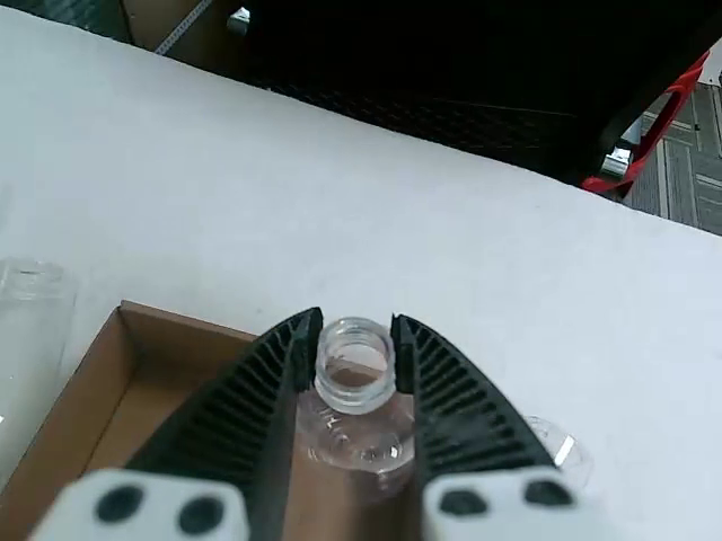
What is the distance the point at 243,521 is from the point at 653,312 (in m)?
0.344

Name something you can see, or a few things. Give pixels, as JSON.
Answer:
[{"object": "bottle", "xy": [357, 378]}]

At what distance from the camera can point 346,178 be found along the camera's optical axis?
0.385m

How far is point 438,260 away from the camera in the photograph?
35.0 centimetres

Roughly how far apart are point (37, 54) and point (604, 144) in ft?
1.776

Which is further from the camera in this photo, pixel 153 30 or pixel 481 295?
pixel 153 30

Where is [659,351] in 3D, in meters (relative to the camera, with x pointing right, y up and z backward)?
(0.184, -0.052, -0.329)

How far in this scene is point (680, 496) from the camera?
27.5 cm

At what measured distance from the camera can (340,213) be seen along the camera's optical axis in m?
0.363

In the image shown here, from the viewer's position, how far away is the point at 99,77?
0.414 m

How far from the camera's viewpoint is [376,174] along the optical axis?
392 mm

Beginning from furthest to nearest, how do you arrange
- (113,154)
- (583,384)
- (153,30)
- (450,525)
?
1. (153,30)
2. (113,154)
3. (583,384)
4. (450,525)

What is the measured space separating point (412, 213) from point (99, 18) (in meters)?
0.976

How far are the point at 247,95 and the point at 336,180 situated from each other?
11.9 centimetres

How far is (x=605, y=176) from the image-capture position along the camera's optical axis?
59.5 centimetres

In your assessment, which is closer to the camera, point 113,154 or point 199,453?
point 199,453

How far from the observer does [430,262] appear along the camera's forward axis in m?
0.348

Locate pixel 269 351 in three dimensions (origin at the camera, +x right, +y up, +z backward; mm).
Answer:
(-24, -19, -120)
